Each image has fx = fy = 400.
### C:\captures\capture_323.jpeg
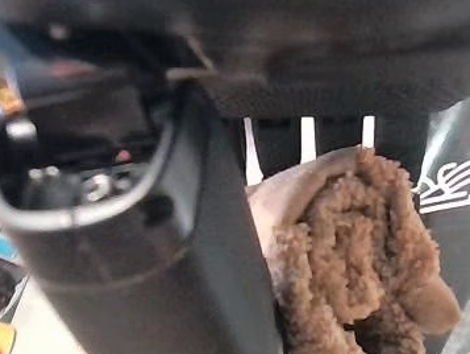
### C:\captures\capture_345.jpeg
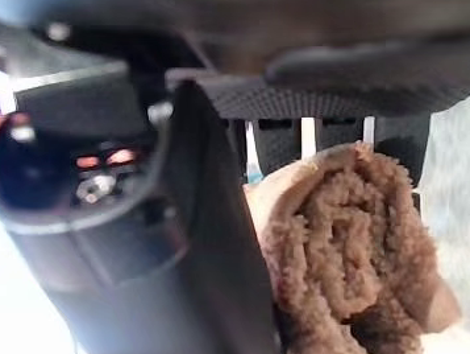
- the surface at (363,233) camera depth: 9.4 cm
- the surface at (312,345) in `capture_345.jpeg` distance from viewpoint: 9.0 cm
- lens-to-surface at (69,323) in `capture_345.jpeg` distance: 7.3 cm
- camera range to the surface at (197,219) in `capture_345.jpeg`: 6.5 cm
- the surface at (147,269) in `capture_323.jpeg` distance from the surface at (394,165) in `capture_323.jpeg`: 6.2 cm
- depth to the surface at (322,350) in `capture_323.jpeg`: 7.9 cm
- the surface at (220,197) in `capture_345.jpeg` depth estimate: 7.0 cm
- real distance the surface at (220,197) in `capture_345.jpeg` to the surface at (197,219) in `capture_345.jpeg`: 0.7 cm
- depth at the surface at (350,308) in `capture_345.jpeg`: 9.0 cm
